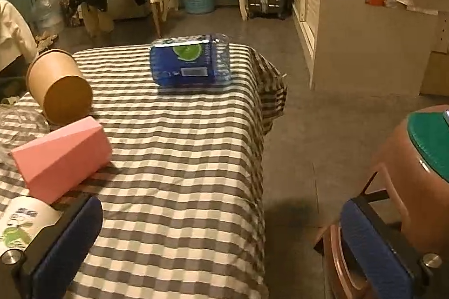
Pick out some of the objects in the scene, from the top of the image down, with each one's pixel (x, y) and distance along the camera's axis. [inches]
blue plastic bottle: [199, 60]; 14.8 in
brown paper cup: [54, 79]; 12.2 in
pink box: [51, 165]; 8.6 in

